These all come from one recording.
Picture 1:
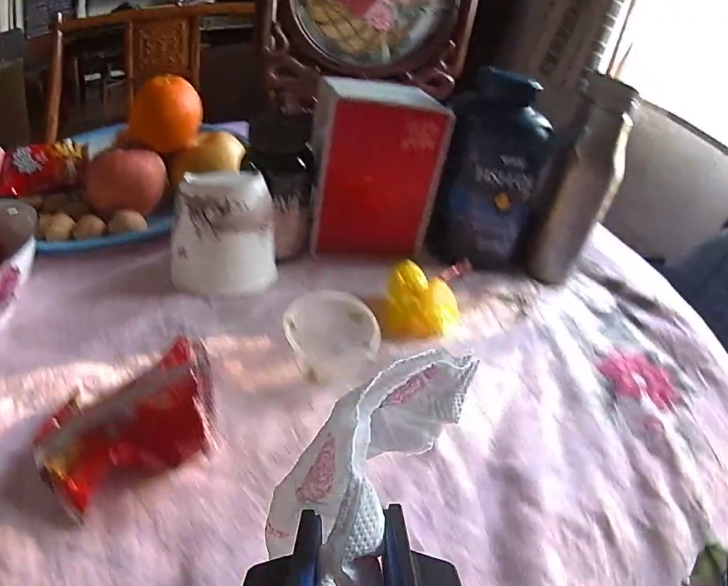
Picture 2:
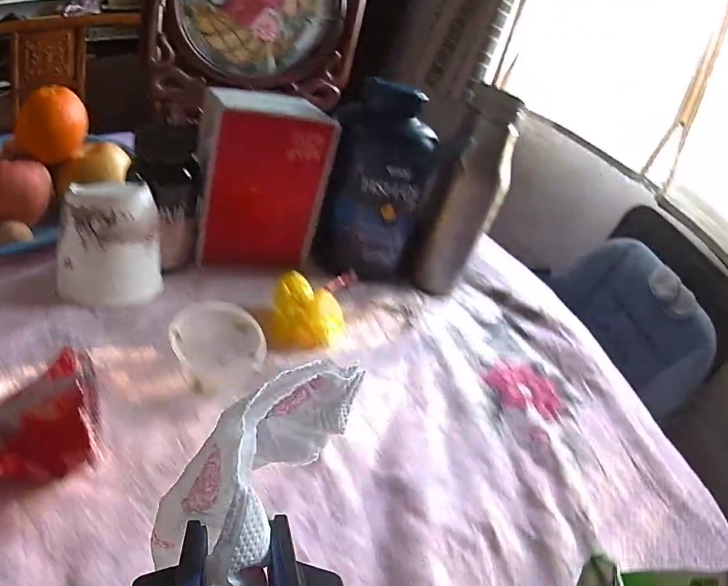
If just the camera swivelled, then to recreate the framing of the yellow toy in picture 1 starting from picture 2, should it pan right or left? Left.
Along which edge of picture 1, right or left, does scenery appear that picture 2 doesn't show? Left.
